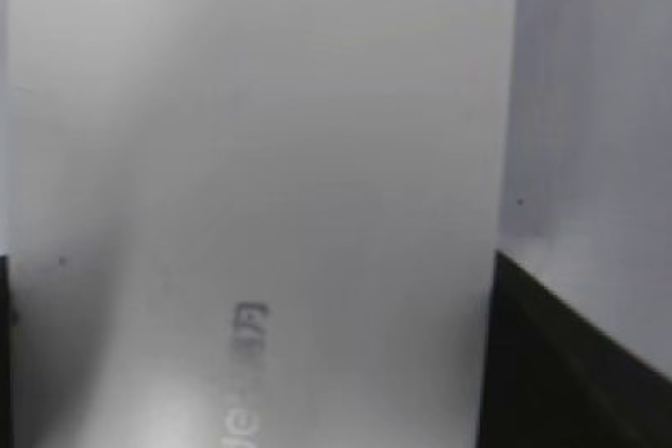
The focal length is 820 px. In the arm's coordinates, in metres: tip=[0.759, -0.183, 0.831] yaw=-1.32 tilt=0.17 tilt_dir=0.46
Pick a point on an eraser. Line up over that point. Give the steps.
Eraser: at (256, 133)
Spot straight below the gripper: (243, 307)
Error right in the image ≈ 0.002 m
Error up in the image ≈ 0.029 m
Image right, in the arm's axes = (cos(yaw), sin(yaw)) = (cos(-1.32), sin(-1.32)) = (0.248, -0.969)
Image up, in the arm's axes = (-sin(yaw), cos(yaw)) = (0.969, 0.248)
Move = error right × image right + error up × image up = 0.002 × (0.248, -0.969) + 0.029 × (0.969, 0.248) = (0.029, 0.005) m
Target = tip + move = (0.759, -0.183) + (0.029, 0.005) = (0.788, -0.178) m
Length of the move = √(0.029² + 0.005²) = 0.029 m
Lined up before moving (within 0.02 m)? 0.029 ≥ 0.02, so no
